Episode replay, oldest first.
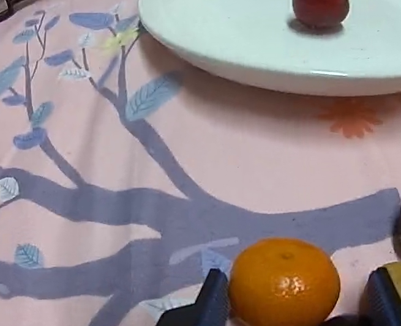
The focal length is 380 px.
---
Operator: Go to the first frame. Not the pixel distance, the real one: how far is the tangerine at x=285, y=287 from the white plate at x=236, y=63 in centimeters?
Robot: approximately 10.7 cm
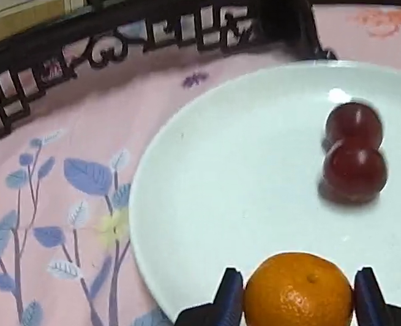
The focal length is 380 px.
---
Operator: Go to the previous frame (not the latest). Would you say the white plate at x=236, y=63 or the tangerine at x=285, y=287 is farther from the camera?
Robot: the white plate
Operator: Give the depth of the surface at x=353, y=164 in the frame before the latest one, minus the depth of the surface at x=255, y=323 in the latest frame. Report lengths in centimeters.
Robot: 6.0 cm
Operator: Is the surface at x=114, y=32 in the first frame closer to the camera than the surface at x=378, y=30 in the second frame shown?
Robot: yes
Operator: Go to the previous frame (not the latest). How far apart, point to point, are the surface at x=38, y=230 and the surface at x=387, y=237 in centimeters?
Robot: approximately 16.3 cm
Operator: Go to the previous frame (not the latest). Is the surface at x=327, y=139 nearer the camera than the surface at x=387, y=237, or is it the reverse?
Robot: the surface at x=387, y=237
